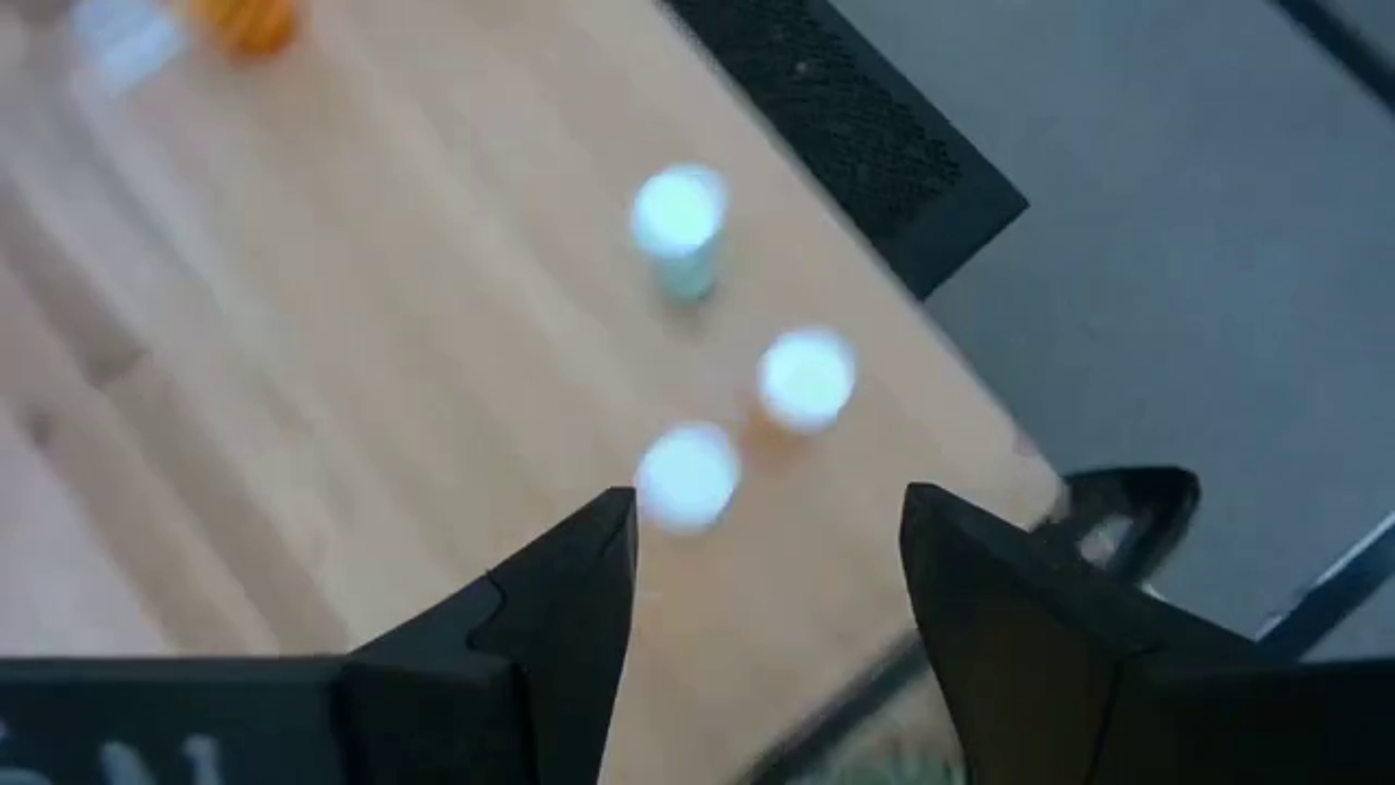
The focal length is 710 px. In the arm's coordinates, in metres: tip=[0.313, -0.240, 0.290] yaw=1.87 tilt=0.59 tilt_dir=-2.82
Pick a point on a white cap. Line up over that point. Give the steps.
White cap: pixel (689, 465)
Where the gripper would land: (743, 541)
Offset right in the image ≈ -0.016 m
Offset up in the image ≈ 0.019 m
Image right, in the arm's axes = (cos(yaw), sin(yaw)) = (cos(1.87), sin(1.87)) = (-0.295, 0.956)
Image up, in the arm's axes = (-sin(yaw), cos(yaw)) = (-0.956, -0.295)
Move = offset right × image right + offset up × image up = -0.016 × (-0.295, 0.956) + 0.019 × (-0.956, -0.295) = (-0.013, -0.021) m
Target = tip + move = (0.313, -0.240) + (-0.013, -0.021) = (0.300, -0.261) m
Length of the move = √((-0.013)² + (-0.021)²) = 0.025 m
Lined up before moving (within 0.02 m)? 0.025 ≥ 0.02, so no
